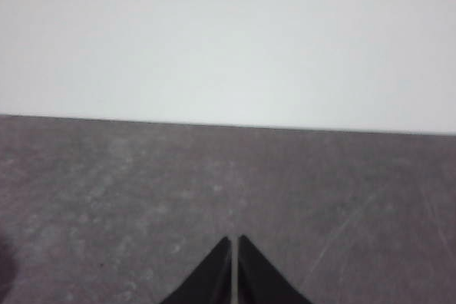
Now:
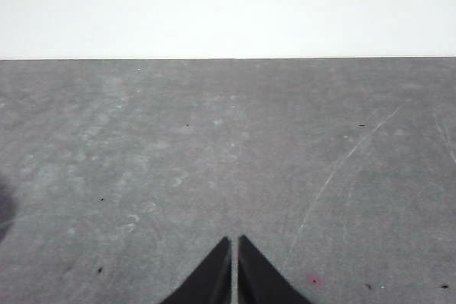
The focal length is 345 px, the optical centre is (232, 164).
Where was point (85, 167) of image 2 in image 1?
[87, 230]
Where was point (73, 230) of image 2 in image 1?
[71, 296]
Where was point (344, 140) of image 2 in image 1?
[337, 213]
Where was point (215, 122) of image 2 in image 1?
[214, 188]
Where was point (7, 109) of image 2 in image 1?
[15, 166]
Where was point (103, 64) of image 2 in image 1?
[110, 125]
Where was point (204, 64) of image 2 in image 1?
[206, 130]
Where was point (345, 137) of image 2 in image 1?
[338, 209]
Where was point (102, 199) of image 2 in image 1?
[102, 265]
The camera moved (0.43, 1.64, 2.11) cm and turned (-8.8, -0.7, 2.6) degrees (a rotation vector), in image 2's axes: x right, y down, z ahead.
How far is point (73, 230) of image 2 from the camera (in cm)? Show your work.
In image 1: (71, 296)
Lens distortion: small
Corrected for the turn = (71, 296) rotated by (8.8, 0.7, -2.6) degrees = (88, 244)
Parallax in x = 88 - 73 = 15 px
Pixels from centre = 88 - 232 = -144 px
Depth = (focal length × move right - pixels from centre × move ahead) / parallax = (345 × 0.43 - (-144) × 2.11) / 15 = (148.35 - (-303.84)) / 15 = 452.19 / 15 = 30.1 cm
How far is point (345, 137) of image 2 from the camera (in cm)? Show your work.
In image 1: (338, 209)
Lens distortion: small
Corrected for the turn = (338, 209) rotated by (8.8, 0.7, -2.6) degrees = (343, 151)
Parallax in y = 151 - 137 = 14 px
Pixels from centre = 151 - 164 = -13 px
Depth = (focal length × move down - pixels from centre × move ahead) / parallax = (345 × 1.64 - (-13) × 2.11) / 14 = (565.8 - (-27.43)) / 14 = 593.23 / 14 = 42.4 cm
